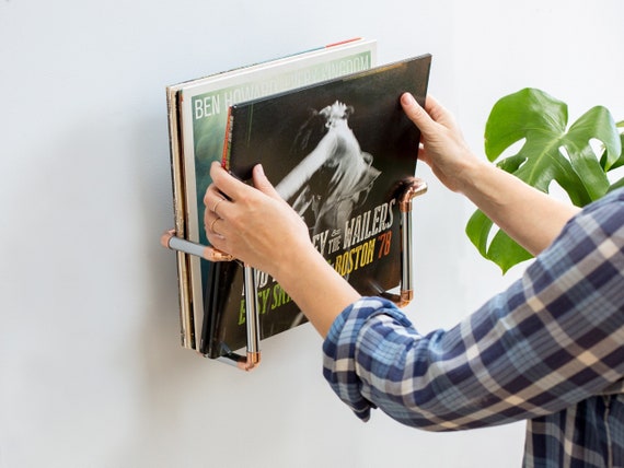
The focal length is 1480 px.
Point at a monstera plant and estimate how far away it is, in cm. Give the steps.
Pixel: (545, 159)
Opposite edges: (475, 246), (596, 106)
Size in pixels = √((596 − 475)² + (246 − 106)²) = 185 px
Real size ≈ 25.0 cm
Depth = focal length × real size / size in pixels = 1480 × 25.0 / 185 = 200.0 cm
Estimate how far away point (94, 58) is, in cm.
157.5
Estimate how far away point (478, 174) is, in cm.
175.4
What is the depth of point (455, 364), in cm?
140.3
